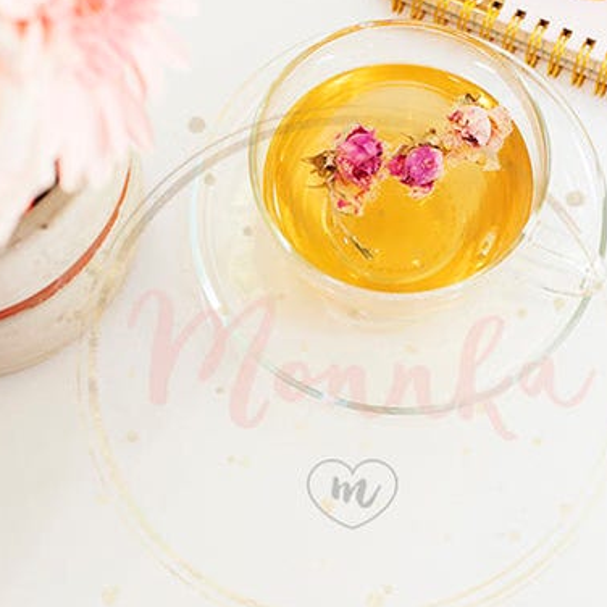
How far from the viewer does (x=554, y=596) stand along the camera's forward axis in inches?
23.4

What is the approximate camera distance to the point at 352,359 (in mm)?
628

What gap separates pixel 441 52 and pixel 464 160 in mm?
58

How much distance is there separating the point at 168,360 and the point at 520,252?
18 cm

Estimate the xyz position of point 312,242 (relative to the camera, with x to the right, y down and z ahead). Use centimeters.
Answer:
(0, -3, 63)

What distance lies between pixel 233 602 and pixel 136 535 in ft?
0.18

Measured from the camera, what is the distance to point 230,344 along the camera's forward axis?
630mm

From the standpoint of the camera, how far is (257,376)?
63cm

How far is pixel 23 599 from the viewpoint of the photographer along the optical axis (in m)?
0.59

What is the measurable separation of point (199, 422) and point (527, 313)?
17 centimetres

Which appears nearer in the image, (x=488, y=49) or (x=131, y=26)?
(x=131, y=26)

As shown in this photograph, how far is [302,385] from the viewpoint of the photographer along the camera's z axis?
24.5 inches

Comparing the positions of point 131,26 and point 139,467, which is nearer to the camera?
point 131,26

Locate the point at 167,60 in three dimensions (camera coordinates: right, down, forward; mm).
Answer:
(-38, -68, 361)

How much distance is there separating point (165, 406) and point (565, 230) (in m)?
0.22

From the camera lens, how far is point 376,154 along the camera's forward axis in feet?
1.99

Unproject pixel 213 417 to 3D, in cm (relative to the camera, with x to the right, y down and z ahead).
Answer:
(-4, 6, 62)

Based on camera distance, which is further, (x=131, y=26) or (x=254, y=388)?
(x=254, y=388)

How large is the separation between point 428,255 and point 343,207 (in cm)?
5

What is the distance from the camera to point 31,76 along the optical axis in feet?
1.02

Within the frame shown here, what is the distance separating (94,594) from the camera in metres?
0.59
